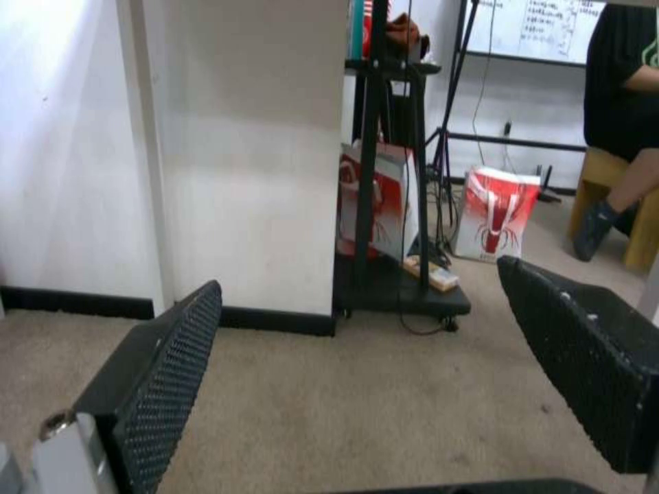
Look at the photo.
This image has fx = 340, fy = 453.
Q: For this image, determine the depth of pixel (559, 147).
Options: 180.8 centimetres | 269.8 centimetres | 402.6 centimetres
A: 269.8 centimetres
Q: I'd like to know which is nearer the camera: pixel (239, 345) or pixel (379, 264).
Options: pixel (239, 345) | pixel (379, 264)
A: pixel (239, 345)
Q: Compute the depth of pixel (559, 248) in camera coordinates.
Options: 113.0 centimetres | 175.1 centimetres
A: 175.1 centimetres
